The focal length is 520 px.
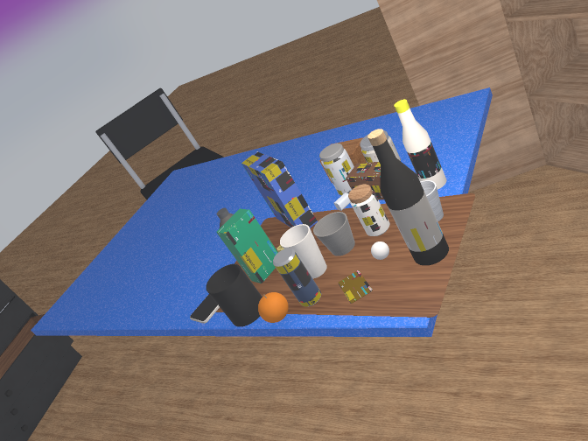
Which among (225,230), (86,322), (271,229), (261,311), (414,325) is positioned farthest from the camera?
(86,322)

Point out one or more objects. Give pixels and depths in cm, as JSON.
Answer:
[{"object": "bottle", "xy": [419, 147], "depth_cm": 119.4}, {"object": "ball", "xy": [380, 250], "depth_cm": 112.5}, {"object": "jar", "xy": [368, 210], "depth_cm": 117.9}]

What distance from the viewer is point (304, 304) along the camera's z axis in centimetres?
113.9

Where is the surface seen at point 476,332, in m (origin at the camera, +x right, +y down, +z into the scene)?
(0.590, 0.360, 1.682)

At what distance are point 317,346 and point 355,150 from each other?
86.8cm

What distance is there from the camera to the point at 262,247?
129.4 cm

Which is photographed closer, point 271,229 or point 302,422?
point 271,229

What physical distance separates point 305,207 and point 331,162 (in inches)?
5.39

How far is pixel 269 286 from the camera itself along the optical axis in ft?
4.196

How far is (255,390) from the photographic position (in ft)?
6.437

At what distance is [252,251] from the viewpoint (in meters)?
1.275

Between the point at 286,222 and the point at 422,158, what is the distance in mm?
426

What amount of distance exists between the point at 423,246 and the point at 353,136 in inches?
29.58

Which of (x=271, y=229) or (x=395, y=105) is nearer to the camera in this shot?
(x=395, y=105)

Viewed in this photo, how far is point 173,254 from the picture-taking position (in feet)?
5.489

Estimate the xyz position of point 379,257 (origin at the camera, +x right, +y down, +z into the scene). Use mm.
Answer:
(185, 80, 1132)

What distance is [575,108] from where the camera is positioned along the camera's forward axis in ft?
6.979

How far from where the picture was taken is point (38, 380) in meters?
2.449
